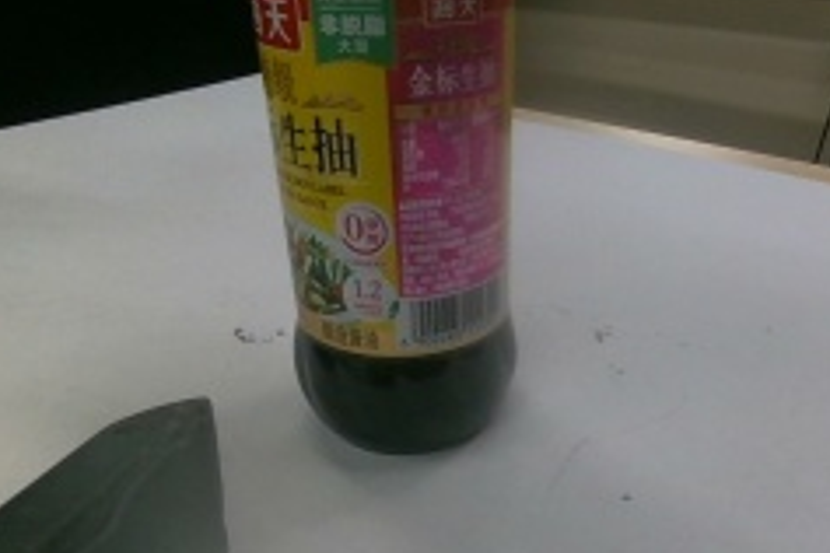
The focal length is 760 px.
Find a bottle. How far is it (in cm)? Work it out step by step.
Position in the image: (397, 204)
Endpoints: (285, 206), (506, 206)
Size in the image = 506 - 285 = 221 px
Real size: about 5.4 cm
Distance = focal length * real size / size in the image = 760 * 5.4 / 221 = 18.6 cm
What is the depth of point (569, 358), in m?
0.26
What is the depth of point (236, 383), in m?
0.25
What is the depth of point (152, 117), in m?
0.54
